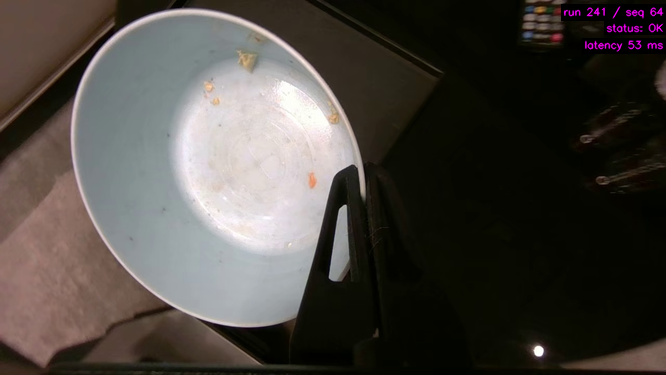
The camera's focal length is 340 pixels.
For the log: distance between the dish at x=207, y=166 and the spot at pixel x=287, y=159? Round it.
5 cm.

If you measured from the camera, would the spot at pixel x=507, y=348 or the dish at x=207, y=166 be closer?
The dish at x=207, y=166.

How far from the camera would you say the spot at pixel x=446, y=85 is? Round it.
40 cm.

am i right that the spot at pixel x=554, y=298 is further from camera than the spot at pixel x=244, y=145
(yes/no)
Yes.

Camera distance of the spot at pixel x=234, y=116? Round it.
18 cm.

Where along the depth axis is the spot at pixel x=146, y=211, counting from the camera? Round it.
17 cm.

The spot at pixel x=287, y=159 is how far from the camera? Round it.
18 cm.

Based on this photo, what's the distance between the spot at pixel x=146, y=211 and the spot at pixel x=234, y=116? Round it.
7 cm.

